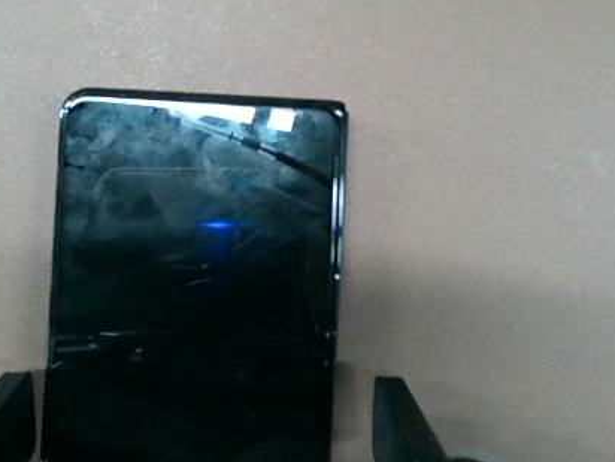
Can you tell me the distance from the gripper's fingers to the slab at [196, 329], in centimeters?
3.0 centimeters from the fingertips.
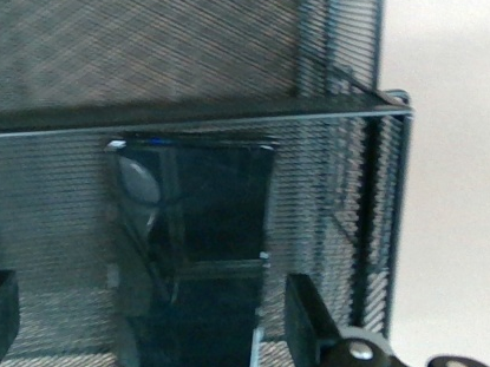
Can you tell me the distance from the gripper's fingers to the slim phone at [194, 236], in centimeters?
4.4 centimeters from the fingertips.
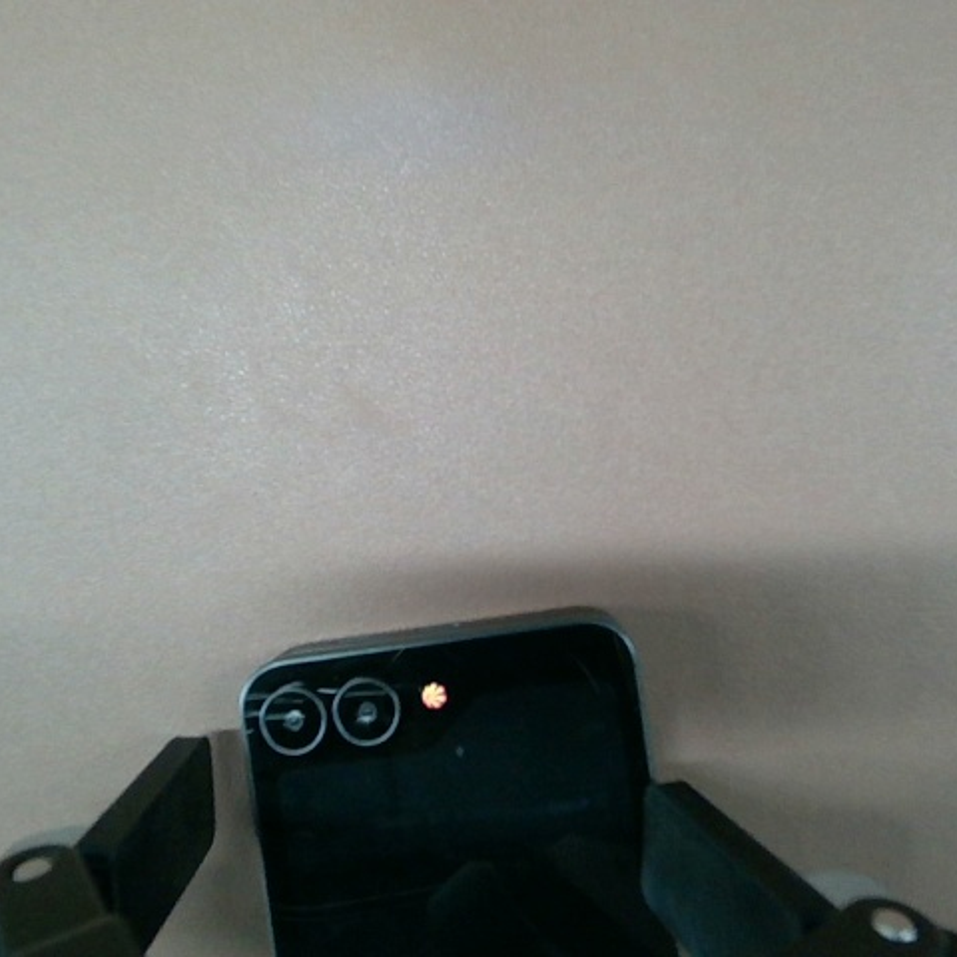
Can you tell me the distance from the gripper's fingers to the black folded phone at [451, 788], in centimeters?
2.1 centimeters from the fingertips.
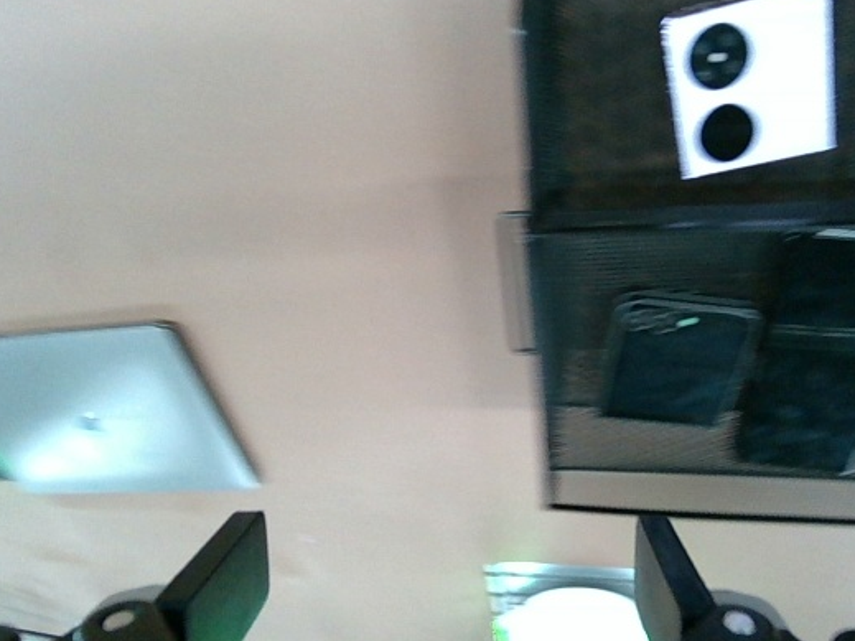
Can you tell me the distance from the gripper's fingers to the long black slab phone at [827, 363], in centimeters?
25.4 centimeters from the fingertips.
